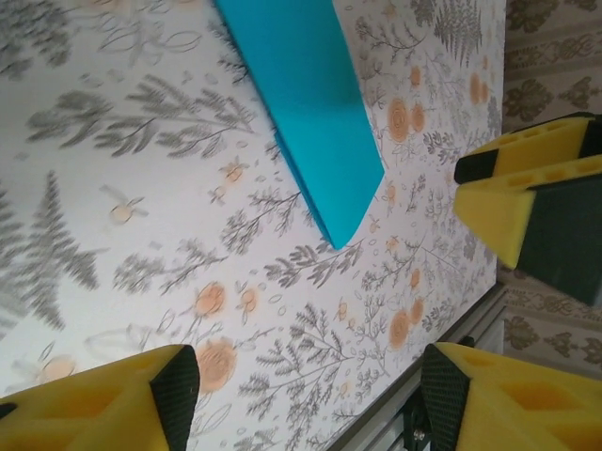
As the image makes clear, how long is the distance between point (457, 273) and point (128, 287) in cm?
42.9

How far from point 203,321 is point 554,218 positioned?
0.169 meters

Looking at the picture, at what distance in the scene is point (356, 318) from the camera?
1.013ft

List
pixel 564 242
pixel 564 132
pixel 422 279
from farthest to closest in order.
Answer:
pixel 422 279
pixel 564 132
pixel 564 242

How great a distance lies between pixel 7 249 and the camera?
13.1 centimetres

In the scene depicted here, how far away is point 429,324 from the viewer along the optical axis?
1.401 ft

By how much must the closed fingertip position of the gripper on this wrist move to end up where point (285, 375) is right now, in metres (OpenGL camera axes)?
(-0.015, -0.067, -0.153)

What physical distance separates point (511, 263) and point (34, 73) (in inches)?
7.91

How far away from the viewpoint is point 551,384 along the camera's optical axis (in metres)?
0.068

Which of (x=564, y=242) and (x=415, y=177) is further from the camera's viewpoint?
(x=415, y=177)

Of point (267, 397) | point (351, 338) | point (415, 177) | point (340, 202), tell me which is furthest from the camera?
point (415, 177)

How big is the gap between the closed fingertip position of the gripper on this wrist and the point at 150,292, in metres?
0.108

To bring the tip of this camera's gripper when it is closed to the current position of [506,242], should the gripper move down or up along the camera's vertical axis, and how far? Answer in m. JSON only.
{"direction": "up", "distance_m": 0.027}

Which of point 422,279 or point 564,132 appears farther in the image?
point 422,279

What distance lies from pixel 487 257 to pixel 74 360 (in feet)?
1.917

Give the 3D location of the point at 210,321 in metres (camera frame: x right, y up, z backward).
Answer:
(-0.051, -0.052, -0.199)

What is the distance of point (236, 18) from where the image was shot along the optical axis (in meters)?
0.193

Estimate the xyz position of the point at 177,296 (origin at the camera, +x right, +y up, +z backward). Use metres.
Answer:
(-0.063, -0.035, -0.182)

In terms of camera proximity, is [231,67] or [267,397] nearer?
[231,67]

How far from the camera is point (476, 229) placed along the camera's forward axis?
16.6cm

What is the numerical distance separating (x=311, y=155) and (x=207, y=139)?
3.16 inches

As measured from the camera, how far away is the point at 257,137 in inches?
8.39

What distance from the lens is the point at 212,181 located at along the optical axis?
0.633 feet

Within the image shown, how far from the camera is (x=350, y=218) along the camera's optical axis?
284mm

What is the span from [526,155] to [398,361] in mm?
254

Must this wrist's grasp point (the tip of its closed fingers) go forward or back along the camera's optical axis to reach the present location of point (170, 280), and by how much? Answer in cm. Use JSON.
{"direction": "forward", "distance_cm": 8.5}

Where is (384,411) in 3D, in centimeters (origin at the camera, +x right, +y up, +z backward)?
(7.8, -18.1, -35.6)
